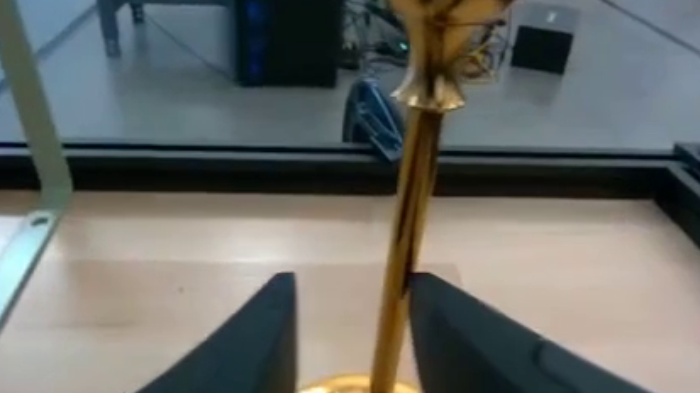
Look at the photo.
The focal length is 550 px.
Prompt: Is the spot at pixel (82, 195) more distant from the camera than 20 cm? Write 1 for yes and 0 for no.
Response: 1

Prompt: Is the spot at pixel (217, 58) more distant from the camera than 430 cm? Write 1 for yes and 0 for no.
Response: 0

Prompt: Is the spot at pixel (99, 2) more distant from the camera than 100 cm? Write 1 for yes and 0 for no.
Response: 1

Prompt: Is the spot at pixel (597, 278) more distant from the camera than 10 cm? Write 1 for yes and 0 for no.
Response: 1

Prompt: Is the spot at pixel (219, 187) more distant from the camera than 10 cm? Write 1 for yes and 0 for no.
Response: 1

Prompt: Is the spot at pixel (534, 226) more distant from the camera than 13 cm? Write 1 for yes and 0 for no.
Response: 1

